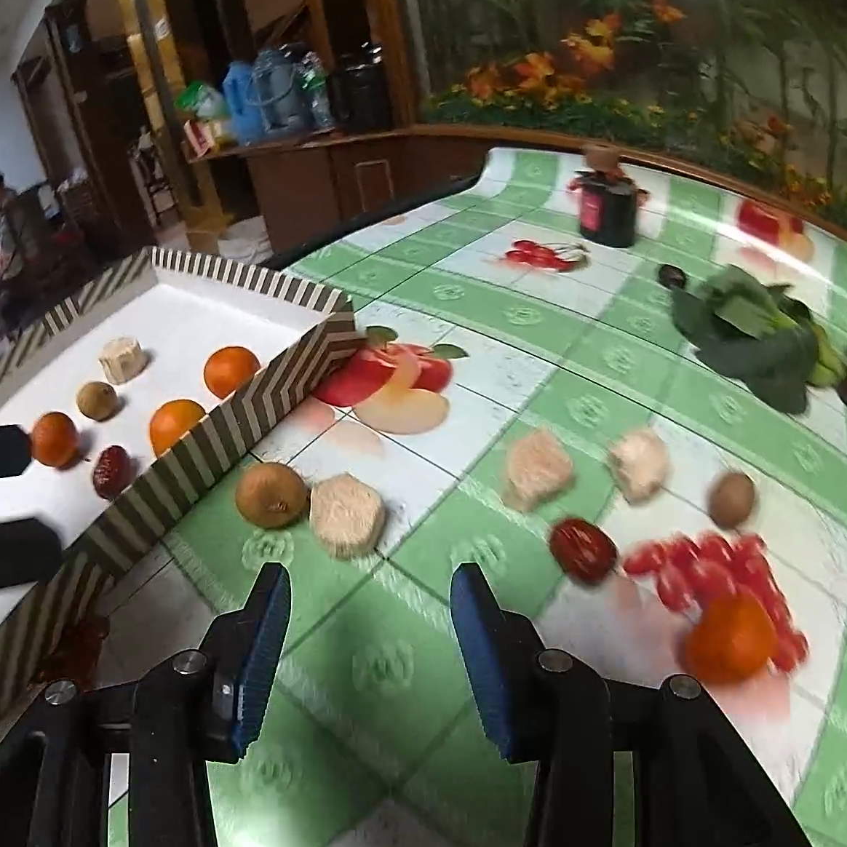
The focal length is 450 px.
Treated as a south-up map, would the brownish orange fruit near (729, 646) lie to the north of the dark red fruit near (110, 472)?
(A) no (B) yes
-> B
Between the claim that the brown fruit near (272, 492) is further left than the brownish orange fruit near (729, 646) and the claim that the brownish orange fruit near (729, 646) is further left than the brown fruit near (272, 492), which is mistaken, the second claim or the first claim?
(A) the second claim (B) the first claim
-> A
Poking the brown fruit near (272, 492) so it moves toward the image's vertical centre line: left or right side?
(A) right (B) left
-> B
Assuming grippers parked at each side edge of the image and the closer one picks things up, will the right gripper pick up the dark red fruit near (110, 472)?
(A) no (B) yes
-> A
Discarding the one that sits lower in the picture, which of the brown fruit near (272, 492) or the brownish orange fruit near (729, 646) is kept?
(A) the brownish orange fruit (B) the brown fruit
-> B
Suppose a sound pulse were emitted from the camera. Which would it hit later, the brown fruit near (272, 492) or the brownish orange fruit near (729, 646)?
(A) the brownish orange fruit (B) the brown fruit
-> B
